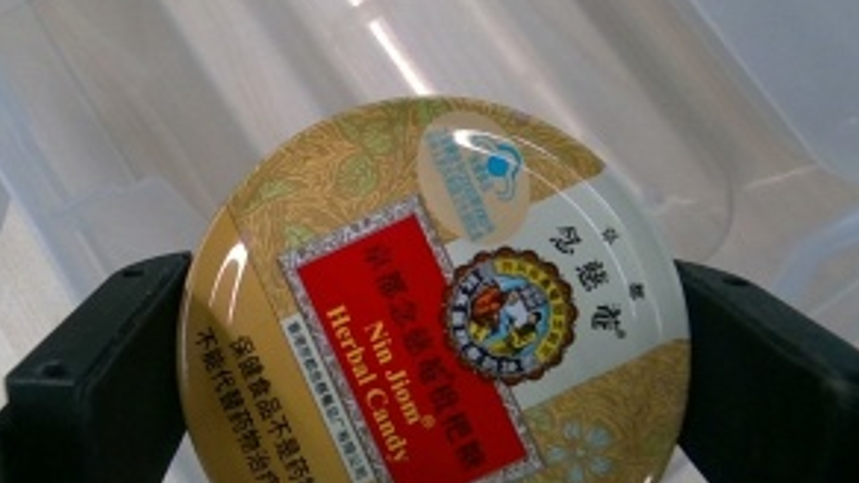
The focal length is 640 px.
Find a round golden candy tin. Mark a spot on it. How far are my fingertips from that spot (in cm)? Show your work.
Where the fingertips would meet: pixel (408, 281), depth: about 11.2 cm
Round golden candy tin: pixel (433, 325), depth: about 7.4 cm
Ahead = object depth - fingertip depth = 7.4 - 11.2 = -3.8 cm
Right of the fingertips: about 0.0 cm
Down from the fingertips: about 0.3 cm
Straight-line distance = sqrt(ahead^2 + right^2 + down^2) = sqrt((-3.8)^2 + 0.0^2 + 0.3^2) = 3.8 cm
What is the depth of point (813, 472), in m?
0.063
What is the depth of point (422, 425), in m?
0.073
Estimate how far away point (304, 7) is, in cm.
23.6
